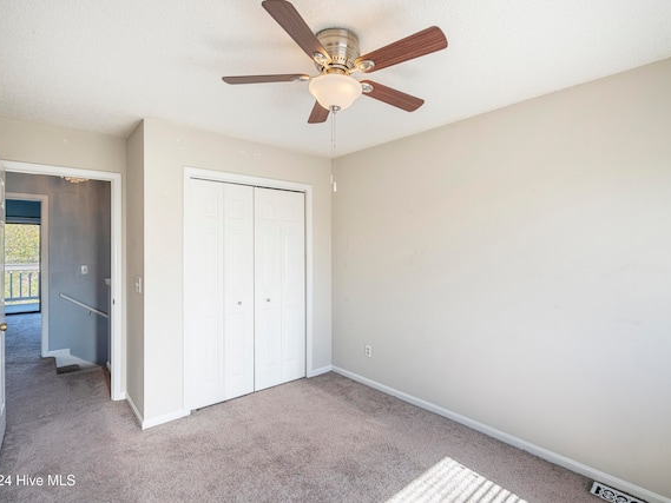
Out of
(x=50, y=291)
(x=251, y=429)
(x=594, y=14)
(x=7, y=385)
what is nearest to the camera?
(x=594, y=14)

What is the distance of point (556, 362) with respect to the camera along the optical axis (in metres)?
2.28

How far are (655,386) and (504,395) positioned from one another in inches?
34.6

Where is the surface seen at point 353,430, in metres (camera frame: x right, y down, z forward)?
(0.14, 1.36, 2.75)

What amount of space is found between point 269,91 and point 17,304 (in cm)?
845

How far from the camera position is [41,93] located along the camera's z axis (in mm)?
2384

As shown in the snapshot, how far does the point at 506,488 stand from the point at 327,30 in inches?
103

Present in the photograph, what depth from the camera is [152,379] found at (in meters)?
2.86

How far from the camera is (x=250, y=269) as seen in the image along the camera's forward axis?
3471 mm

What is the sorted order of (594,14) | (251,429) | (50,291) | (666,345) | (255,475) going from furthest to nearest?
(50,291) > (251,429) > (255,475) > (666,345) > (594,14)

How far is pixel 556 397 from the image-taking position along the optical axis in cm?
229

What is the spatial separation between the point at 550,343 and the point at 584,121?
4.59ft

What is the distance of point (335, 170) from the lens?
13.2ft

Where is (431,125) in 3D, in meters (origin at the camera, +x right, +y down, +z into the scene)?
(0.78, -1.02, 2.91)

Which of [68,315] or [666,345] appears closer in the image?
[666,345]

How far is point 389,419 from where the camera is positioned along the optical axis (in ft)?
9.55

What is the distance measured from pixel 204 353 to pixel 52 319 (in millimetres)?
2739

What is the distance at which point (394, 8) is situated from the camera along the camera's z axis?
151 cm

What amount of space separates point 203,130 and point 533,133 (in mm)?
2559

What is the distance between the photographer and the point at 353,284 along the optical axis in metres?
3.79

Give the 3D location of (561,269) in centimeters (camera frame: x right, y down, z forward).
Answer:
(144, 11, 226)

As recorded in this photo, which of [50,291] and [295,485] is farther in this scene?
[50,291]

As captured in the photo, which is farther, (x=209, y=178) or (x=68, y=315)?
(x=68, y=315)
